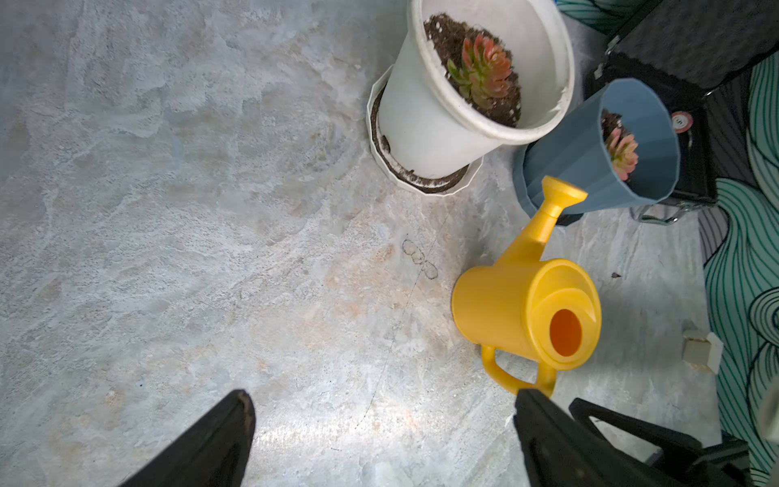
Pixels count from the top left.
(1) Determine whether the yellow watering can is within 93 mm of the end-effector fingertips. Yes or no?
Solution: No.
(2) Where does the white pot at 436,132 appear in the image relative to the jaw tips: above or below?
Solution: Above.
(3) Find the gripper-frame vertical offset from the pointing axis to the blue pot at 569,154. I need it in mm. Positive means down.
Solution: -33
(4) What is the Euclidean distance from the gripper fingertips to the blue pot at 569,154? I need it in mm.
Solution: 350
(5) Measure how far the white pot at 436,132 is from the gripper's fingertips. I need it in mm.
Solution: 219
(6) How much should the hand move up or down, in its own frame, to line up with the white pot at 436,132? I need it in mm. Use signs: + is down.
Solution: -62
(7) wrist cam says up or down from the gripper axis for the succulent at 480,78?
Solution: up
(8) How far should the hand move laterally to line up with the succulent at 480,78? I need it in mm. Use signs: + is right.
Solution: 91
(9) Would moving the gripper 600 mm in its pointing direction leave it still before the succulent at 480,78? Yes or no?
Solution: No.
